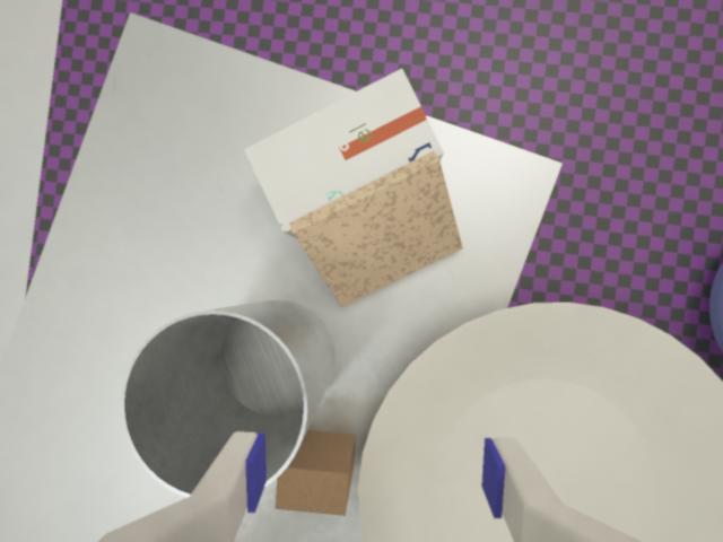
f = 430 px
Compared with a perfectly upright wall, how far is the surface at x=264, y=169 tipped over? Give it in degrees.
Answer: 90
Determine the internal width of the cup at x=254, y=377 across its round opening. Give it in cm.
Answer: 7.8
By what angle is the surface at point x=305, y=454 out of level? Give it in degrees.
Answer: 90
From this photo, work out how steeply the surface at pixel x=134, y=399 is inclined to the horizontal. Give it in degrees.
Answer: 90
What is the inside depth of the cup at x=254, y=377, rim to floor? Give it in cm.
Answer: 10.4
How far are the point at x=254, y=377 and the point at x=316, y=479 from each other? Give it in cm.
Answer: 8.5
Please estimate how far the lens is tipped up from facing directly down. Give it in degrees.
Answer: 3
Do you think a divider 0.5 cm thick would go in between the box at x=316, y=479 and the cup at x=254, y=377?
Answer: Yes
